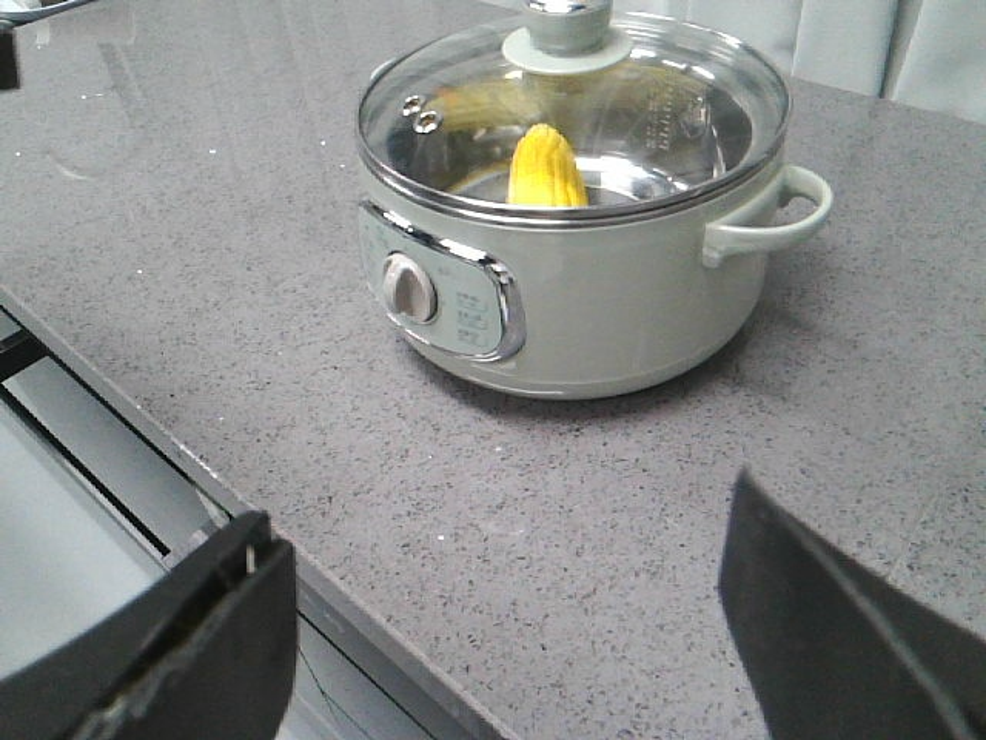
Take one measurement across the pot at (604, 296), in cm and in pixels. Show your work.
True size ≈ 24.4 cm
Edges: (370, 288), (789, 108)
Size in pixels = sqrt((789 - 370)^2 + (288 - 108)^2) = 456 px
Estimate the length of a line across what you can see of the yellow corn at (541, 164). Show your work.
True size ≈ 4.0 cm
Edges: (512, 164), (575, 164)
Size in pixels = 575 - 512 = 63 px
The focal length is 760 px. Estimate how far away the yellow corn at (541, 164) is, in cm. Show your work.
Distance from the camera = focal length * true size / size in pixels = 760 * 4.0 / 63 = 48.3 cm
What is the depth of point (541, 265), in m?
0.36
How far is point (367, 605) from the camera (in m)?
0.36
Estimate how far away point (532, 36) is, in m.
0.40
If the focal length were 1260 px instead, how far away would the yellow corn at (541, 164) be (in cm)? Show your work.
Distance from the camera = focal length * true size / size in pixels = 1260 * 4.0 / 63 = 80.0 cm
